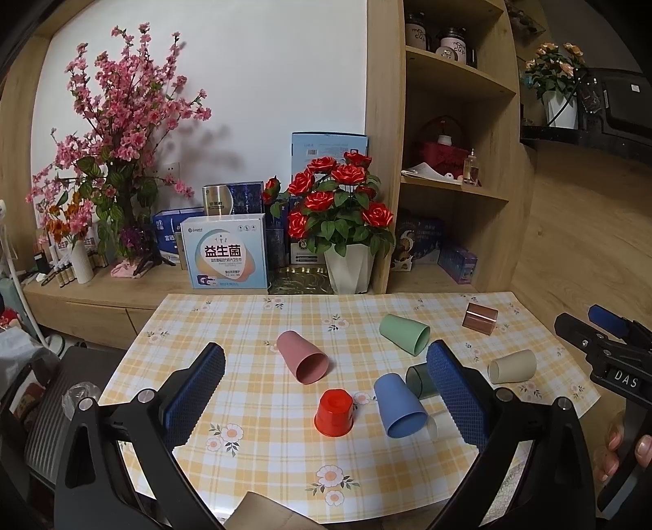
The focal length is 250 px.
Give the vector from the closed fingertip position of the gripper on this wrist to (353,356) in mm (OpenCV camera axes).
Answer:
(62, 150, 384)

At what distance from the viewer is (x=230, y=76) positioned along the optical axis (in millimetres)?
722

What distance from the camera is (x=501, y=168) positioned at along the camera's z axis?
644 millimetres

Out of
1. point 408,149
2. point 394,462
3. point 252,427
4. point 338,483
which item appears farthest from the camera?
point 408,149

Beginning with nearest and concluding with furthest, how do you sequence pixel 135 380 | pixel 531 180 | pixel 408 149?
1. pixel 135 380
2. pixel 531 180
3. pixel 408 149

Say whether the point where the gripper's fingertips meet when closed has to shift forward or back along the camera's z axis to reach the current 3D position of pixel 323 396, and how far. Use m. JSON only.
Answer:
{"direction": "forward", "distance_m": 0.216}

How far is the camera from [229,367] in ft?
1.527

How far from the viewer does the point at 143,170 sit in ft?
2.416

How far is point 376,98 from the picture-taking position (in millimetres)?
668

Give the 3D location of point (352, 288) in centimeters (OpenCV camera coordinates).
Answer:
(8.7, 5.2, 76.2)

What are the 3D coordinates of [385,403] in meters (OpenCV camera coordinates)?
(0.098, 0.210, 0.352)

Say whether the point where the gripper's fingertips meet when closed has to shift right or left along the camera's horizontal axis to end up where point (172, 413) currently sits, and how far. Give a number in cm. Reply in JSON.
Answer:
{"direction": "left", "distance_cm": 4.9}

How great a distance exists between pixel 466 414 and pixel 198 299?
74.8 centimetres

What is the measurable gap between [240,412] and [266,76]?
106.7cm

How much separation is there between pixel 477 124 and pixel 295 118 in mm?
712

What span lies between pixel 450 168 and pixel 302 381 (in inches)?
32.05

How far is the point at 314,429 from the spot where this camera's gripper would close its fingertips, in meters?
0.319

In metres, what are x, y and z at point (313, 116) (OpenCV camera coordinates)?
(-0.042, -0.588, 0.828)

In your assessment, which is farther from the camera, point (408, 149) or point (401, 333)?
point (408, 149)

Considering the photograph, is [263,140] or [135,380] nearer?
[135,380]

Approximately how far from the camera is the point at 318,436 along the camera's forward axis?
1.126 ft

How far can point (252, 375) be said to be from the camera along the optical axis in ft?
1.487

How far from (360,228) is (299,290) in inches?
12.29

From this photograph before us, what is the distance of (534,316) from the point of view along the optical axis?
0.626 meters

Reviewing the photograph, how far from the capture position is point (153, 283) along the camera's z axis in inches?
31.91

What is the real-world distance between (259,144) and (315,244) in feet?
1.718

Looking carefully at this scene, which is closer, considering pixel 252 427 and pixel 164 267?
pixel 252 427
